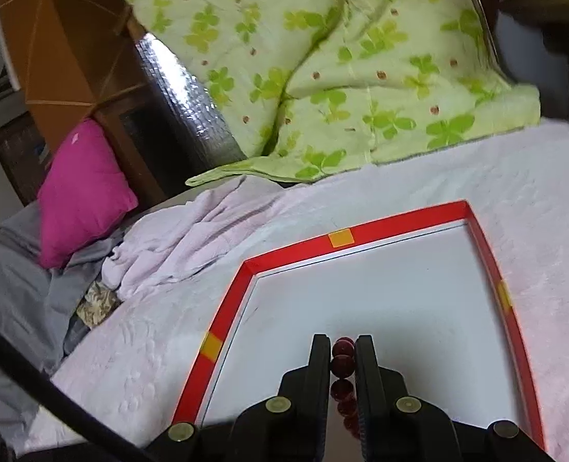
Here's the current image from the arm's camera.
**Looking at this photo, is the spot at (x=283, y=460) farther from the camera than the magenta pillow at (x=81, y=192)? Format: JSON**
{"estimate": false}

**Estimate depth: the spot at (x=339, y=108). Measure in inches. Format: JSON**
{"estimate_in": 26.6}

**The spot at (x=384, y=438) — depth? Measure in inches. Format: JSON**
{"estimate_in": 2.5}

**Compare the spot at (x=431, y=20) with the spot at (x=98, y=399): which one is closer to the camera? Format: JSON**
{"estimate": "spot at (x=98, y=399)"}

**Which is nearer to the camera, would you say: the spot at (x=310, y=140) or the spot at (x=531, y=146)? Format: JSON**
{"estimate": "spot at (x=531, y=146)"}

